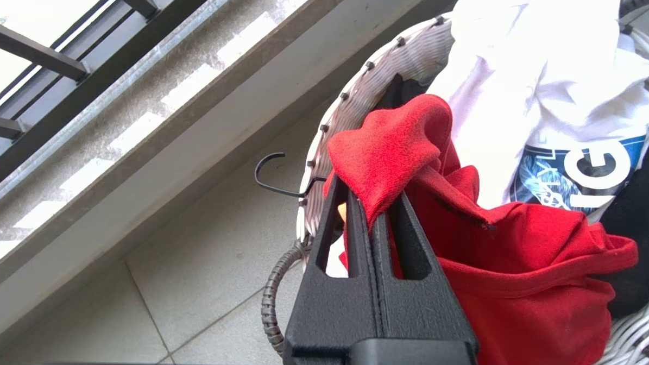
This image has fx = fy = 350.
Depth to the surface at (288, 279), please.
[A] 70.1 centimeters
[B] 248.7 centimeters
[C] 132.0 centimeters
[A] 70.1 centimeters
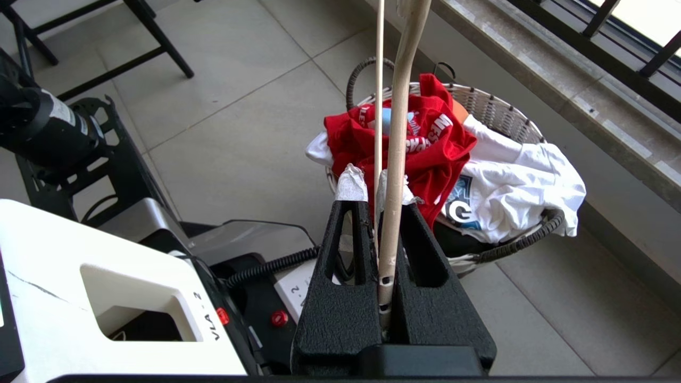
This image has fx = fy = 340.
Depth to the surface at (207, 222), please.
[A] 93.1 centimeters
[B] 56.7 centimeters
[A] 93.1 centimeters
